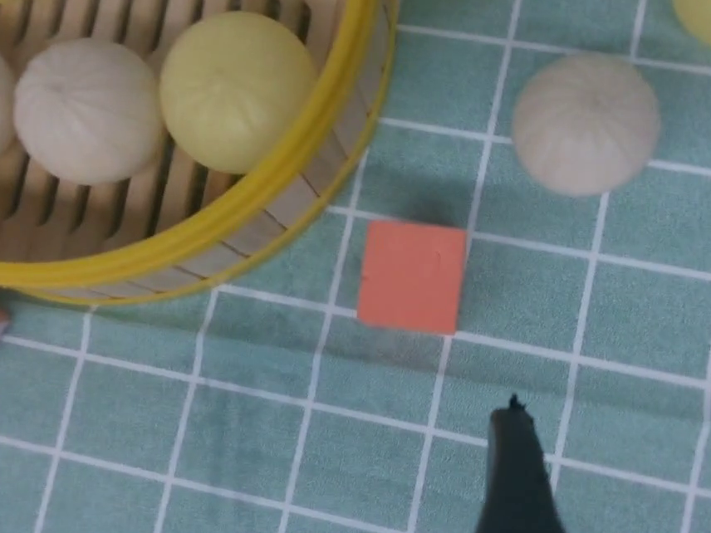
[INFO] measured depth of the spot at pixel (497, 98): 11.8 inches
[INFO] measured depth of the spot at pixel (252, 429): 11.5 inches
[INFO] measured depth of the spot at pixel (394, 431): 11.2 inches
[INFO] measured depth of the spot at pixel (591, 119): 10.1 inches
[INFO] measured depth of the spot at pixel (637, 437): 10.7 inches
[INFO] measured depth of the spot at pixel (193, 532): 11.4 inches
